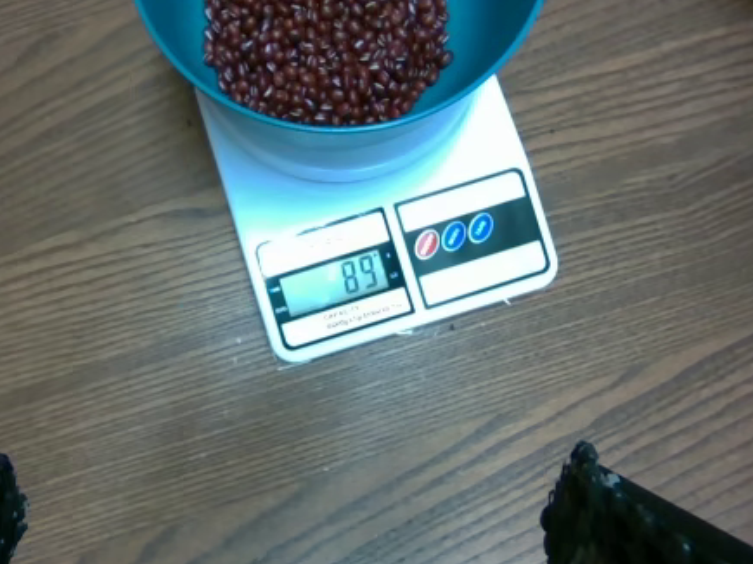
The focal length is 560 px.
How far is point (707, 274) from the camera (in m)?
0.298
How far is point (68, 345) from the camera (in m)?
0.298
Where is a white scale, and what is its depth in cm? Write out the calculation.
Pixel: (388, 251)
Opposite edges: (237, 231), (522, 145)
Size in the image = sqrt((522 - 237)^2 + (231 - 145)^2) = 298 px
Physical size: about 15.1 cm
Distance = focal length * physical size / size in the image = 560 * 15.1 / 298 = 28.4 cm
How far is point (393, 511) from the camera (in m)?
0.285
